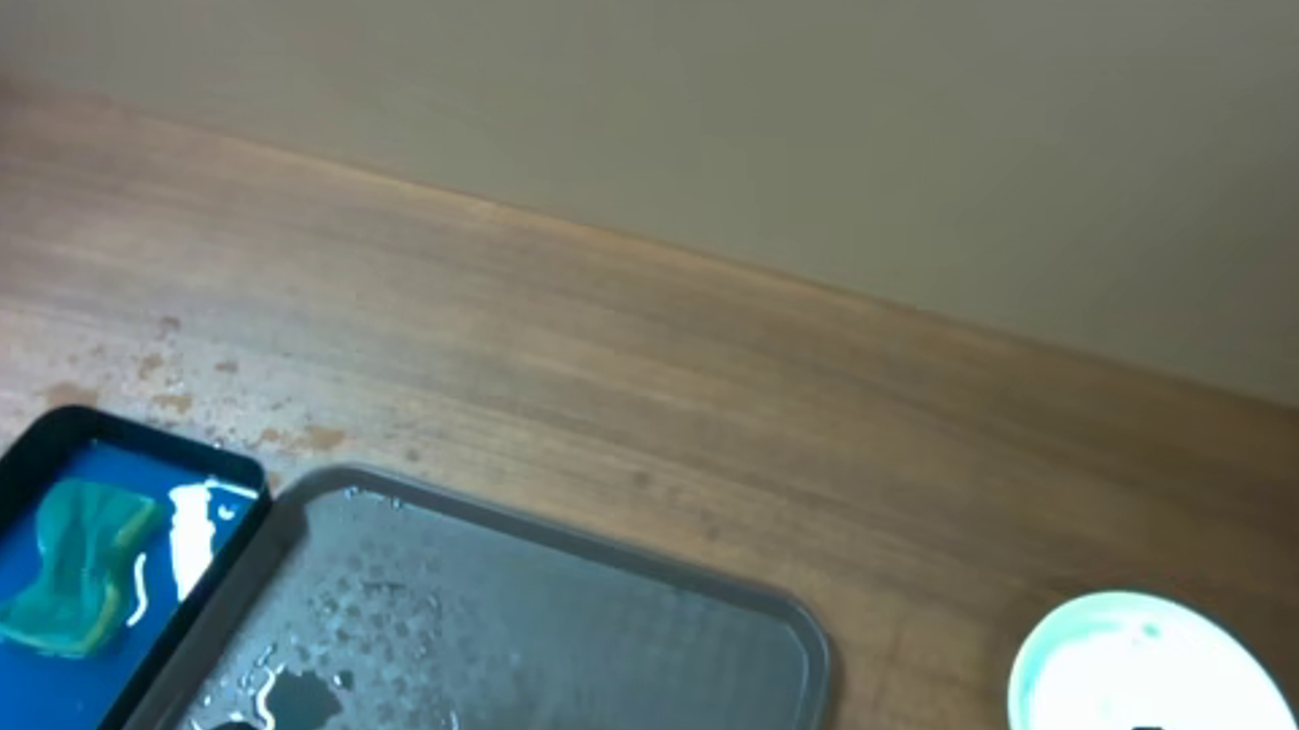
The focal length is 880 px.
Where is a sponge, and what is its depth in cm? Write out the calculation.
Pixel: (63, 615)
Opposite edges: (42, 650), (119, 487)
Size in pixels = sqrt((119 - 42)^2 + (650 - 487)^2) = 180 px
Physical size: about 11.4 cm
Distance from the camera = focal length * physical size / size in pixels = 880 * 11.4 / 180 = 55.7 cm
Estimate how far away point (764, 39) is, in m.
0.629
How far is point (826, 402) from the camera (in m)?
0.723
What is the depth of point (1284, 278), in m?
0.657
